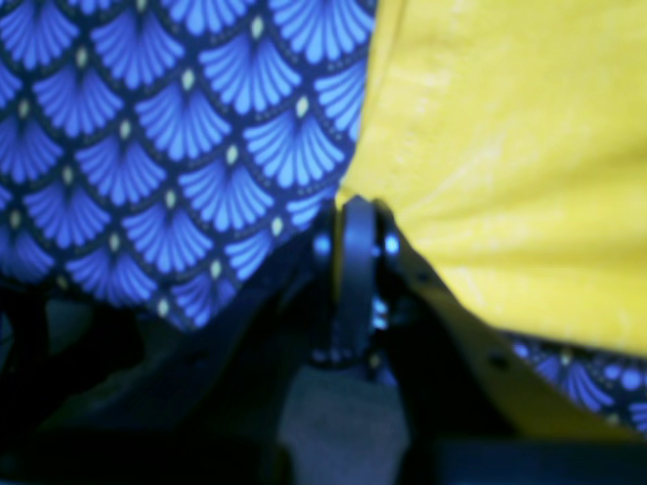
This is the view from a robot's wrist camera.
Need the camera-distance difference: the surface at (469, 248) minus the surface at (187, 353). (in cm)
=> The surface at (469, 248) is farther by 4.6 centimetres.
Quick check: how far is the plain yellow-orange short-sleeved cotton T-shirt seen at (567, 189) from the surface at (587, 370) (cm)?
=> I'd say 5.7 centimetres.
I want to know how far the surface at (547, 155) is from the camera. (in cm)
=> Approximately 10.4 centimetres.
Give an estimate of the distance between the surface at (547, 155) and the surface at (499, 24). (in cm)
=> They're about 4.0 centimetres apart.
Estimate how far from the lens the plain yellow-orange short-sleeved cotton T-shirt seen at (567, 189) is. (in cm)
=> Close to 10.5 centimetres.
What's the depth to the surface at (499, 24) (cm)?
=> About 10.3 centimetres.
Estimate how far from the lens the surface at (262, 126) is. (in cm)
=> It's 11.9 centimetres away.
i need the depth for the surface at (587, 370)
(in cm)
=> Looks like 10.9 centimetres.
